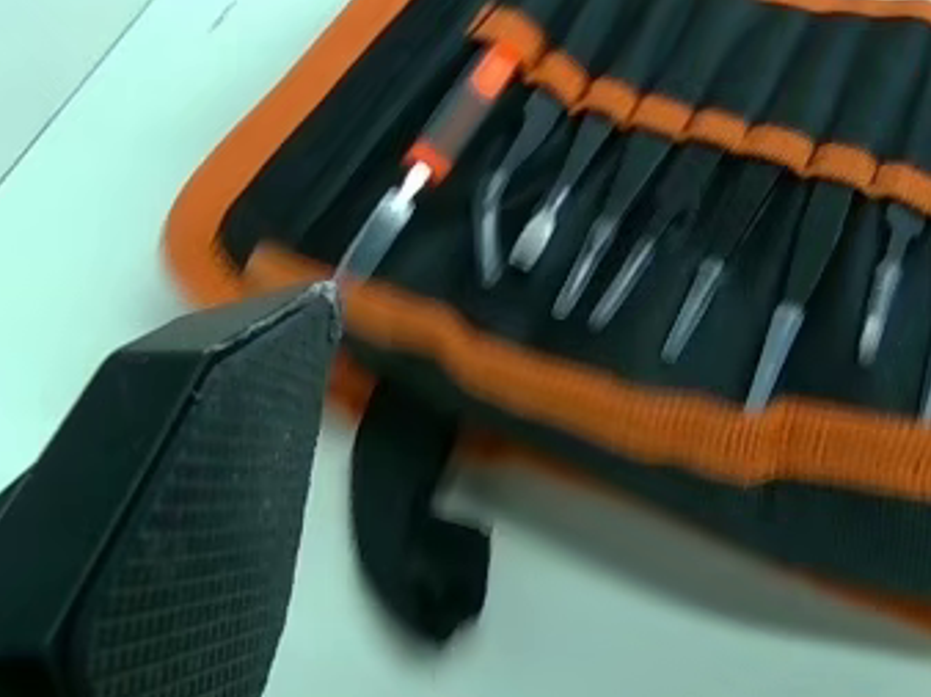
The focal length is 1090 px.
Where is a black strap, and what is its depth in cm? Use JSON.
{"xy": [425, 566], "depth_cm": 19.4}
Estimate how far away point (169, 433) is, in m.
0.067
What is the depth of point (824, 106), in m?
0.270
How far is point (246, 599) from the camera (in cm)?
7.7
